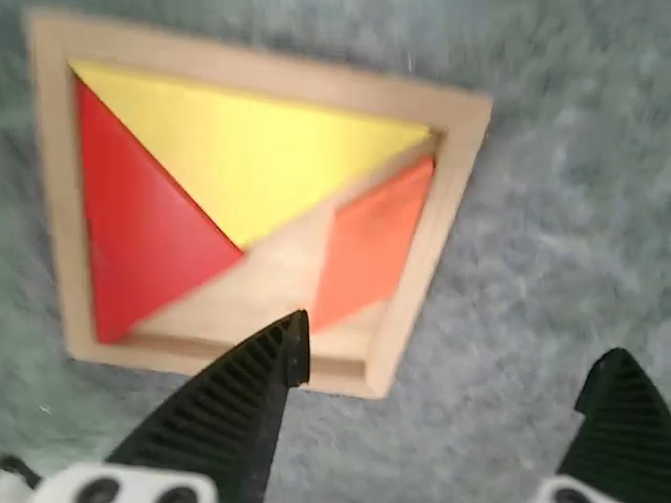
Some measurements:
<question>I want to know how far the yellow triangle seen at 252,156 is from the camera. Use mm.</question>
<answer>138</answer>
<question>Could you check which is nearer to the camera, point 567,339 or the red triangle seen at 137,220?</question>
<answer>red triangle seen at 137,220</answer>
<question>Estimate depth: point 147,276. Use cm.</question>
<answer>16</answer>
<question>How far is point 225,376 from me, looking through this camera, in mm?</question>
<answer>98</answer>
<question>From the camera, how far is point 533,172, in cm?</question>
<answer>15</answer>
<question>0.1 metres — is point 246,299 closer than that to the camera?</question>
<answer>no</answer>
